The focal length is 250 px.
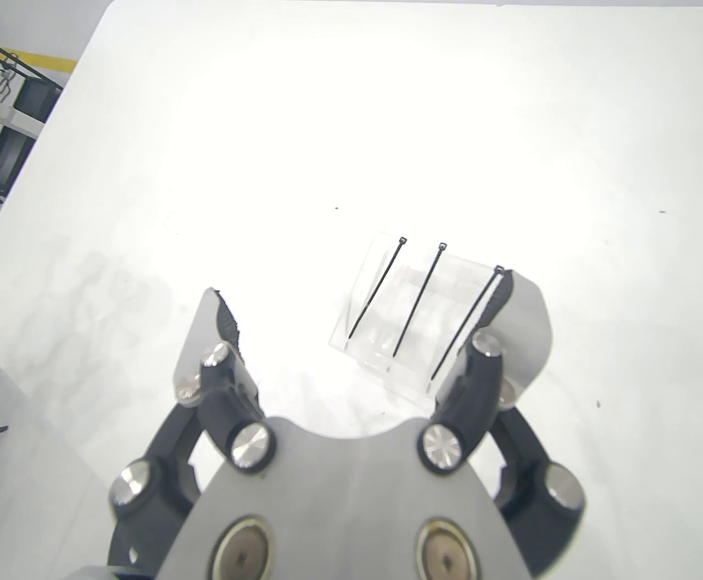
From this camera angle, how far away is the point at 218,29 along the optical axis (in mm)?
307

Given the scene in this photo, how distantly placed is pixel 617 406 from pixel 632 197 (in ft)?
0.46

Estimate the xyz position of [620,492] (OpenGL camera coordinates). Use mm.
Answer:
(156, -136, -150)

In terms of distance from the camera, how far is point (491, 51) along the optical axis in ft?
0.70

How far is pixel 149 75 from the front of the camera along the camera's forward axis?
1.099ft

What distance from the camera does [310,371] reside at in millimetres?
219

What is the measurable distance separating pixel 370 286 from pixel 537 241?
135 mm

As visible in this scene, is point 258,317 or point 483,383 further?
point 258,317

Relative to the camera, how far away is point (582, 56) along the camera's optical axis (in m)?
0.19

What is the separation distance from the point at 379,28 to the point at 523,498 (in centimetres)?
35.9

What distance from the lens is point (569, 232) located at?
0.18 metres

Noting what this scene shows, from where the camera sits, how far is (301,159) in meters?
0.26

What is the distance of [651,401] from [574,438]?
50mm

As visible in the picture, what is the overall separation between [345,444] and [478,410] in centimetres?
3.8

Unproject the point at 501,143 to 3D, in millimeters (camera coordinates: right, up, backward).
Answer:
(110, 106, -202)

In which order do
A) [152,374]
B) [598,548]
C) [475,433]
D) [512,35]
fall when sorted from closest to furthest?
1. [475,433]
2. [598,548]
3. [512,35]
4. [152,374]

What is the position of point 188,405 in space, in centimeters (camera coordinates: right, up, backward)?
(-5.2, -3.8, -7.0)

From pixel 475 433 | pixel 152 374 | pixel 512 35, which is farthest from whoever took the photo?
pixel 152 374

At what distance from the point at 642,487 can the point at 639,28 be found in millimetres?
322

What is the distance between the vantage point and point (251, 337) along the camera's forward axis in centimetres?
24.4

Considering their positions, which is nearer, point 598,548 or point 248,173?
point 598,548

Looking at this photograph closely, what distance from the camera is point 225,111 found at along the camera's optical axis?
0.961ft

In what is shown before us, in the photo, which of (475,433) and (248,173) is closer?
(475,433)
